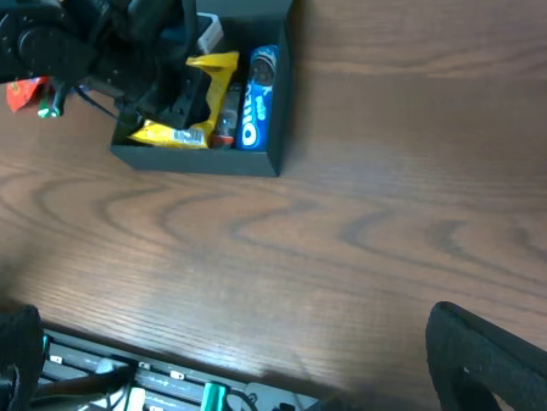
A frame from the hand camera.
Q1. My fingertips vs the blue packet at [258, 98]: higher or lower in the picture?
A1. lower

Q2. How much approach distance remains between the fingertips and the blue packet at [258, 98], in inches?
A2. 16

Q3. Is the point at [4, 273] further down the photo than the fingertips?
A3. no

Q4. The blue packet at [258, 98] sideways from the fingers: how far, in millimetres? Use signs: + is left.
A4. -33

